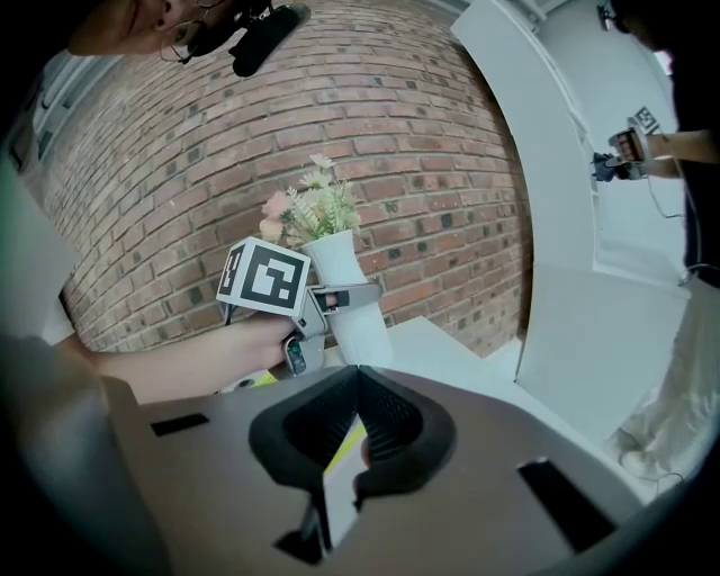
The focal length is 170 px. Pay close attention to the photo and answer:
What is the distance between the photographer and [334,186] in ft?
1.186

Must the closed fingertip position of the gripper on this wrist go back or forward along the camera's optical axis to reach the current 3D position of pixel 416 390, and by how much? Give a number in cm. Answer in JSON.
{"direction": "back", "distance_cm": 3.2}

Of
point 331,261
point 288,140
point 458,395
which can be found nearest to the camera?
point 458,395

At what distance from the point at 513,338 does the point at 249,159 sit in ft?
4.056

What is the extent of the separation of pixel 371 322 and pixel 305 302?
12.5 centimetres

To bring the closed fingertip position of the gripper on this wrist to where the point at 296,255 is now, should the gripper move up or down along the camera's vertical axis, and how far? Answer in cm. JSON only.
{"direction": "up", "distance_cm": 8.4}

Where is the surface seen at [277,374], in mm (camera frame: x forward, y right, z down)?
(191, -108, 113)

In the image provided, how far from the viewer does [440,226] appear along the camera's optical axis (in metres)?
0.445

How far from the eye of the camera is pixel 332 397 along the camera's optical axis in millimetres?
79

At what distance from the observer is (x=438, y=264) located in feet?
1.536

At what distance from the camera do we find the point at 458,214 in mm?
451

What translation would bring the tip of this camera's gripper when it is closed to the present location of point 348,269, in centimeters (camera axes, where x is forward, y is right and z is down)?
(12.4, -1.2, -7.6)

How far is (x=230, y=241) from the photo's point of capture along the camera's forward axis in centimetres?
32.9

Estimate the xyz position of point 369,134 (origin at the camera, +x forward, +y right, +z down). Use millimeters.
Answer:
(348, 20, -390)

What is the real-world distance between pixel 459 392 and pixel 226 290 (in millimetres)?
194

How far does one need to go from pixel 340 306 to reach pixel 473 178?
0.591 m

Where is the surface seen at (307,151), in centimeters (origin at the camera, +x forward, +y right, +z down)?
(32.7, -12.7, -31.9)

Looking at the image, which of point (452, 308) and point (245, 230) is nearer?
point (245, 230)

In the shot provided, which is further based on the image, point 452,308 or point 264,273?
point 452,308

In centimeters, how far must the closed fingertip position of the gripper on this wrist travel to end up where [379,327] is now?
16.8

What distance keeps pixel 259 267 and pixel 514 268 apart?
0.849 metres

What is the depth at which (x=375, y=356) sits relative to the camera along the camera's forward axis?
273 millimetres

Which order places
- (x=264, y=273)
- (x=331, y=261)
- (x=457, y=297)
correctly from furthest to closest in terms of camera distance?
(x=457, y=297), (x=331, y=261), (x=264, y=273)

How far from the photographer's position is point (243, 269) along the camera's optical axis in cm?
13.0

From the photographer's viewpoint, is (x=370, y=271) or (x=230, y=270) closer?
(x=230, y=270)

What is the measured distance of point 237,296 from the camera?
0.413 feet

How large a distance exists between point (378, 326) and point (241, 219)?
1.241ft
